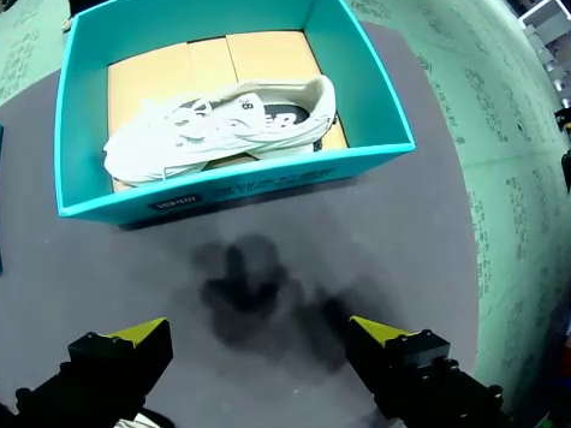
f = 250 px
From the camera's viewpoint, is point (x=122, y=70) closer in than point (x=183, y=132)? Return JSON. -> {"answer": false}
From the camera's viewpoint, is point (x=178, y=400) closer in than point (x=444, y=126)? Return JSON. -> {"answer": true}
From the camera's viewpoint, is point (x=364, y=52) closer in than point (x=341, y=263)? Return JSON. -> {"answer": true}
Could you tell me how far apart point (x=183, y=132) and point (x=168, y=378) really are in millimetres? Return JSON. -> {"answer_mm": 335}
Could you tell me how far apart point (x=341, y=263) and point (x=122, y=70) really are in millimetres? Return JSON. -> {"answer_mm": 473}
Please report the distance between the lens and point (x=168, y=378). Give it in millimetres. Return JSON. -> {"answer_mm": 288}
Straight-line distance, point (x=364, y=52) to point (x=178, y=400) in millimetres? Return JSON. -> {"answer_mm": 555}
